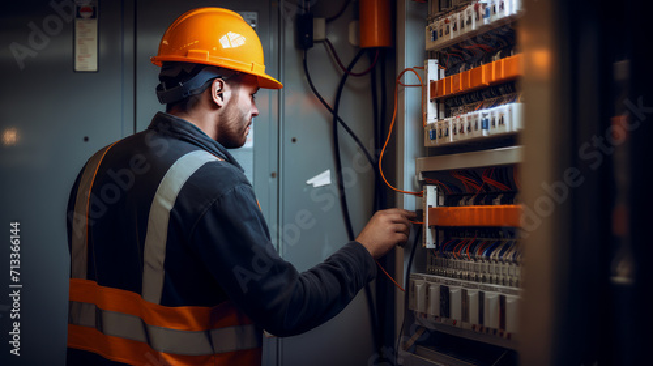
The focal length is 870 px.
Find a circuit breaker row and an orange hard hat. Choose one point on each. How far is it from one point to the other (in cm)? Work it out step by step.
Circuit breaker row: at (465, 305), depth ≈ 203.7 cm
Orange hard hat: at (216, 43), depth ≈ 191.2 cm
Gap across the image ≈ 82.2 cm
Depth gap = 203.7 - 191.2 = 12.5 cm
Distance = √(gap across the image² + depth gap²) = √(82.2² + 12.5²) = 83.1 cm
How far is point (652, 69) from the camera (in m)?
1.10
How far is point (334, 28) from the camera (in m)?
2.68
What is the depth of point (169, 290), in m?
1.67
